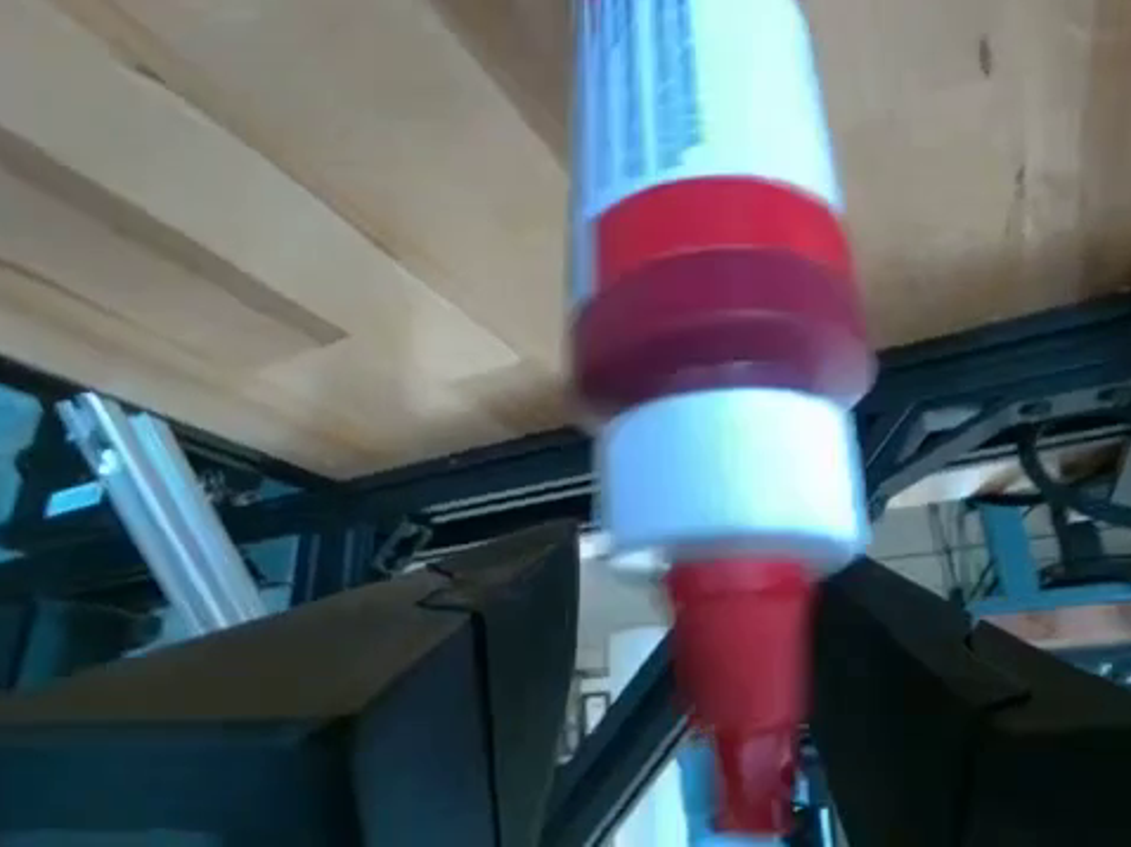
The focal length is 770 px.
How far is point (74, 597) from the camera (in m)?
0.42
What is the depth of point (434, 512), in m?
0.32
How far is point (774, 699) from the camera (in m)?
0.08
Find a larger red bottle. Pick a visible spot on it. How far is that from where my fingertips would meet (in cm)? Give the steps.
Where the fingertips would meet: pixel (689, 553), depth ≈ 10.9 cm
Larger red bottle: pixel (725, 360), depth ≈ 7.9 cm
Ahead = object depth - fingertip depth = 7.9 - 10.9 = -3.0 cm
Right of the fingertips ≈ 0.1 cm
Down from the fingertips ≈ -2.5 cm
Distance = sqrt(ahead^2 + right^2 + down^2) = sqrt((-3.0)^2 + 0.1^2 + (-2.5)^2) = 3.9 cm
